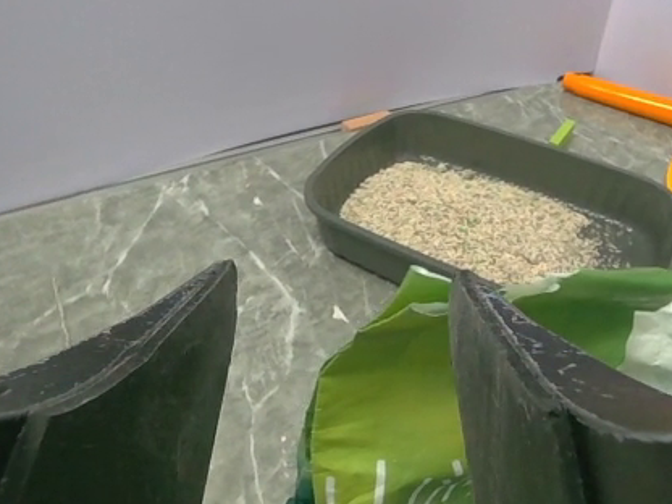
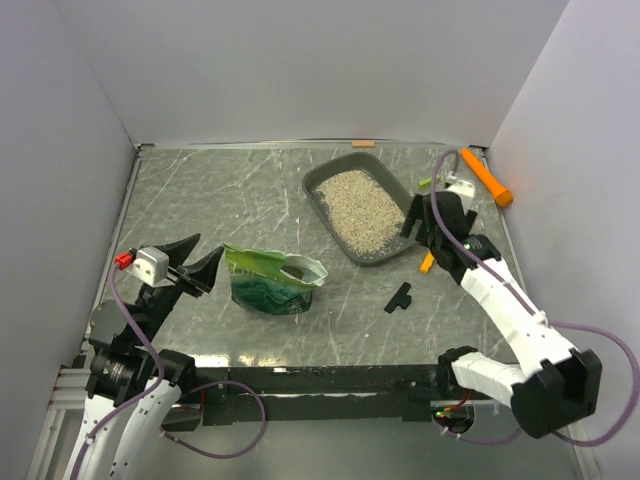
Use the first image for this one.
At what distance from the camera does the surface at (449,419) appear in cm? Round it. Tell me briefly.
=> Looks like 24 centimetres.
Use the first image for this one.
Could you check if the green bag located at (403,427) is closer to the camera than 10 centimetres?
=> No.
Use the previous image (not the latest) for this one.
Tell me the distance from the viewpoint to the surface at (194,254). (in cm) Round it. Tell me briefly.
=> 65 centimetres from the camera.
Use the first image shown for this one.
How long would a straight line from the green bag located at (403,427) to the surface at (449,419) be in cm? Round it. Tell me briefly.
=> 2 centimetres or so.
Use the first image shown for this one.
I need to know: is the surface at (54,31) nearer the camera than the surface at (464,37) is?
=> Yes.
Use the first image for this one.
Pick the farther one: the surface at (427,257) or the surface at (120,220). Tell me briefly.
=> I'd go with the surface at (120,220).
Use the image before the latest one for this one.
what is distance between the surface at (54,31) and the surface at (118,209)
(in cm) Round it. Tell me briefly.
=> They're about 19 centimetres apart.
